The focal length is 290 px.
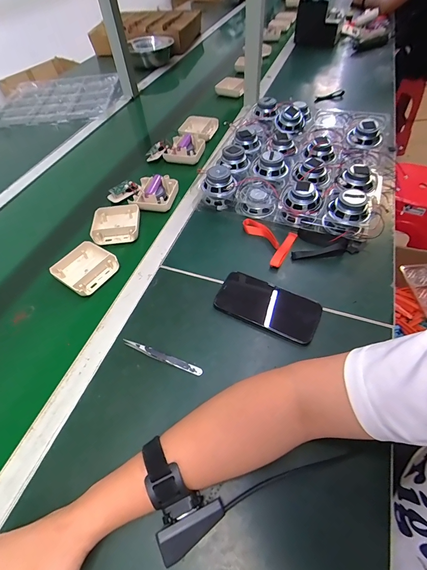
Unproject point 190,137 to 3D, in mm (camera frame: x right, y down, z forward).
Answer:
(-58, -377, 744)

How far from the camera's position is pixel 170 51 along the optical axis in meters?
1.163

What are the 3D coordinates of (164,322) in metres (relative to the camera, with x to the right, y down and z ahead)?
(-0.077, 0.060, 0.460)

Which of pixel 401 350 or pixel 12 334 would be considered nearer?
pixel 401 350

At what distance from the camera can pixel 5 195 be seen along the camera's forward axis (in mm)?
723

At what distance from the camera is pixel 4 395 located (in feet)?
1.565

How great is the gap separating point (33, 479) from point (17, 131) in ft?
3.213

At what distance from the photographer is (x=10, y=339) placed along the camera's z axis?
19.45 inches

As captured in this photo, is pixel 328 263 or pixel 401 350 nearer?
pixel 401 350

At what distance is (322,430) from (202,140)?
0.701m

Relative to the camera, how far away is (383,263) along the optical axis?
515mm

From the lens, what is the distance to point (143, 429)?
375mm

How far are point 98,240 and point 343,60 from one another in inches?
55.17

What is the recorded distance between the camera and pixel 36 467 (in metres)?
0.353

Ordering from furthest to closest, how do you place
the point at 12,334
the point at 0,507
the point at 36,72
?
the point at 36,72
the point at 12,334
the point at 0,507

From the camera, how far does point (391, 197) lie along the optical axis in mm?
592

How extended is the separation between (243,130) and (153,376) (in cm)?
58.4

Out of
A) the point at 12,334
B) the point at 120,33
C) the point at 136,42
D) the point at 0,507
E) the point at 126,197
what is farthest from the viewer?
the point at 136,42

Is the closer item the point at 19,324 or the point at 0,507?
the point at 0,507

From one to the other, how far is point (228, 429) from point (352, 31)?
5.294ft

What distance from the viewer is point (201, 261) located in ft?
1.772

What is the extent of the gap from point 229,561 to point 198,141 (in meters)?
0.794

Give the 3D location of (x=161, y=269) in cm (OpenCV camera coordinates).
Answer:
(-9.5, -2.9, 53.2)
